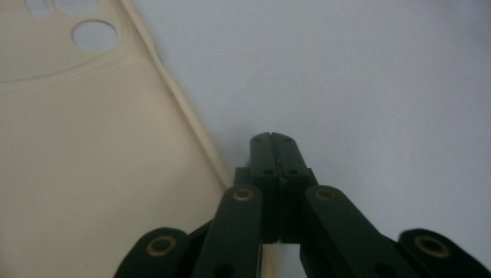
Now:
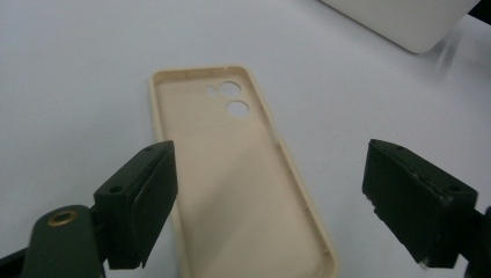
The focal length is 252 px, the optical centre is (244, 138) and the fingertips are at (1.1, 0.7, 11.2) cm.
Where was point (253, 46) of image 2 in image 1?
out of view
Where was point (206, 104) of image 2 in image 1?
[31, 31]
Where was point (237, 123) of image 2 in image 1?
[95, 60]
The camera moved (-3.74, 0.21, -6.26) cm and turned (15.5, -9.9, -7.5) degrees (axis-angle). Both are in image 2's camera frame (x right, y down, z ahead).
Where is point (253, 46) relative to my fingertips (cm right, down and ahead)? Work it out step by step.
Match in image 1: out of view, so can't triangulate
Depth by eye ≈ 24.7 cm
Right of the camera = (x - centre x) · depth / focal length = (253 - 244) · 24.7 / 252 = 0.9 cm
Down from the camera = (y - centre y) · depth / focal length = (46 - 138) · 24.7 / 252 = -9.0 cm
From the fingertips = (right, down, depth) - fingertips = (0.9, -9.0, 24.7) - (1.1, 0.7, 11.2) = (-0.2, -9.7, 13.5) cm
Is that point where the fingertips would close? no
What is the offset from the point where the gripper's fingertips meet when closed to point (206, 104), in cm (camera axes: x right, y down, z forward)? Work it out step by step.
Match in image 1: (31, 31)
Lens distortion: small
Without the rotation = (31, 31) rotated by (-15.5, 9.9, 7.5) degrees = (118, 93)
Shift in x = 118 - 206 = -88 px
Pixels from centre = 118 - 244 = -126 px
Depth = (focal length · move right - pixels from centre · move ahead) / shift = (252 · (-3.74) - (-126) · (-6.26)) / (-88) = (-942.48 - 788.76) / (-88) = -1731.24 / (-88) = 19.7 cm
Right of the camera = (x - centre x) · depth / focal length = (206 - 244) · 19.7 / 252 = -3.0 cm
Down from the camera = (y - centre y) · depth / focal length = (104 - 138) · 19.7 / 252 = -2.7 cm
From the fingertips = (right, down, depth) - fingertips = (-3.0, -2.7, 19.7) - (1.1, 0.7, 11.2) = (-4.1, -3.4, 8.5) cm
Is that point where the fingertips would close? no
